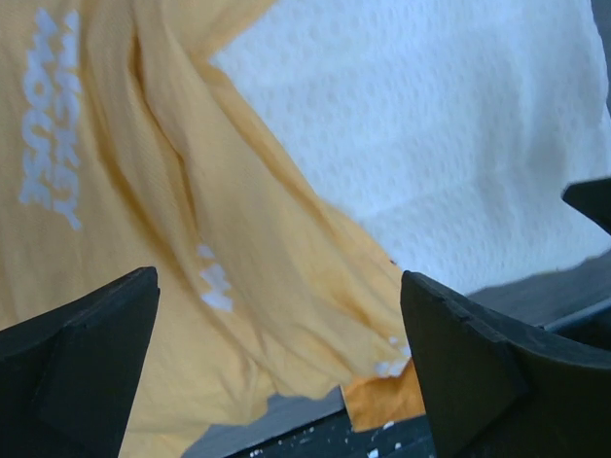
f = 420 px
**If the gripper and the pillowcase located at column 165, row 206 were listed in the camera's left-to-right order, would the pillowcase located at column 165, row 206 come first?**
yes

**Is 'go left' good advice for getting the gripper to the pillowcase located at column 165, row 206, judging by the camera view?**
yes

